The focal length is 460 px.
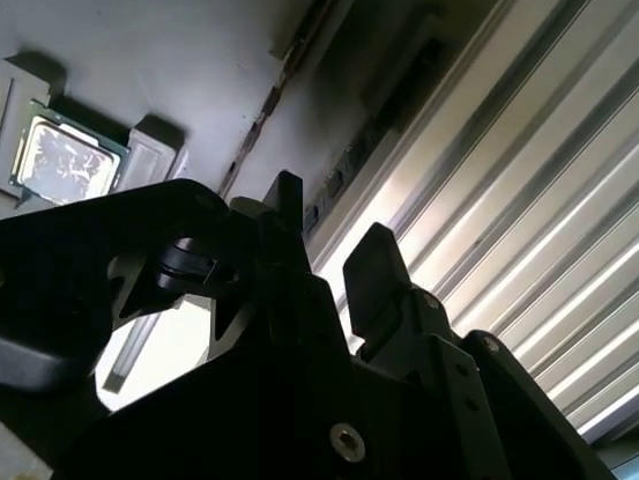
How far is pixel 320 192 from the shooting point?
0.187m

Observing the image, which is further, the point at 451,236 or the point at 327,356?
the point at 451,236

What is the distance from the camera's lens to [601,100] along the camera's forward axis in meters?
0.177

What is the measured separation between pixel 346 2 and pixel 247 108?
0.174 feet

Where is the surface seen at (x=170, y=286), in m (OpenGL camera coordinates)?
(-0.032, -0.010, -0.097)

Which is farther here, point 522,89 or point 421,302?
point 522,89

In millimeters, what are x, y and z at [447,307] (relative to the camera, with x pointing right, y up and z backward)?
(64, -33, -229)

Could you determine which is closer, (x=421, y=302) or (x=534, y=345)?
(x=421, y=302)

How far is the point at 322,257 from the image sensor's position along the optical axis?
0.697ft

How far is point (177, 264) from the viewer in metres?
0.097

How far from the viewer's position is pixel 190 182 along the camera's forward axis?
10.9 centimetres

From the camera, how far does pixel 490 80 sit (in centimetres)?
17.3

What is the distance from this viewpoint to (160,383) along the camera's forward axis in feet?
0.836

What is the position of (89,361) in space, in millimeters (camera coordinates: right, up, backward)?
(-33, -17, -65)

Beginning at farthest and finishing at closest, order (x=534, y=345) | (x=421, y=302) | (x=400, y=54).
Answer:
(x=534, y=345)
(x=400, y=54)
(x=421, y=302)

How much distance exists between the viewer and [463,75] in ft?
0.563

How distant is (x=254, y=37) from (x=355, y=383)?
0.129 meters

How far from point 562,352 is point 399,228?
0.399ft

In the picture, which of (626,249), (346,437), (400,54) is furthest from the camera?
(626,249)

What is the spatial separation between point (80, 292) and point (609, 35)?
190mm

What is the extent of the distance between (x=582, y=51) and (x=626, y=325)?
0.147 m

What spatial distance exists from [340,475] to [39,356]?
43 millimetres

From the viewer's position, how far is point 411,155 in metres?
0.188
